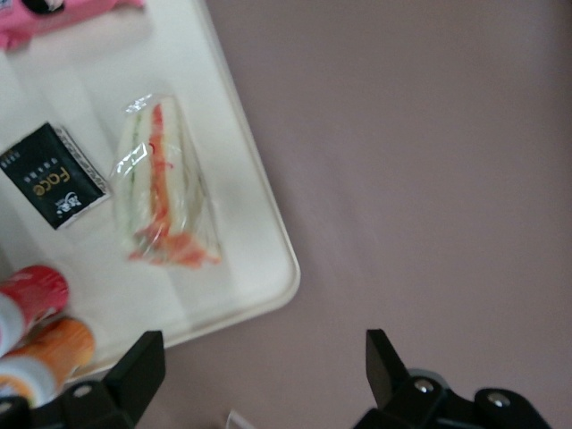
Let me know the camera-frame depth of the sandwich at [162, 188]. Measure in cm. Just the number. 23.2
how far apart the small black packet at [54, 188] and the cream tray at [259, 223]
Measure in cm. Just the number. 17.2
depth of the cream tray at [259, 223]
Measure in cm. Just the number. 32.3
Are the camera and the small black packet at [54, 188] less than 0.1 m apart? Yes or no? no
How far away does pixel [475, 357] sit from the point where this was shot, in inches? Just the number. 14.3
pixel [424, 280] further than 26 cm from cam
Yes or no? yes
